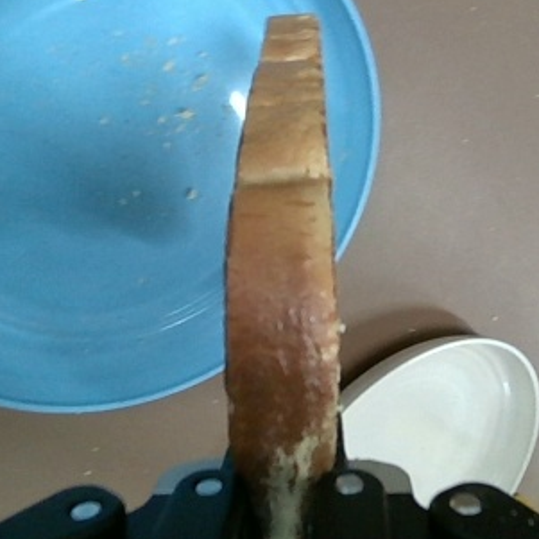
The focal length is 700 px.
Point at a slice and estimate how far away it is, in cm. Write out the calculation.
Position in the image: (283, 328)
Endpoints: (228, 301), (335, 301)
Span in pixels = 335 - 228 = 107 px
Physical span ≈ 1.8 cm
Depth = focal length × physical span / span in pixels = 700 × 1.8 / 107 = 11.8 cm
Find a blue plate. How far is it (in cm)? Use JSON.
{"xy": [20, 119], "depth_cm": 23.6}
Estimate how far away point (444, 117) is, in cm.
35.4
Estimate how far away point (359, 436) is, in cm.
39.5
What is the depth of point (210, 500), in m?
0.113
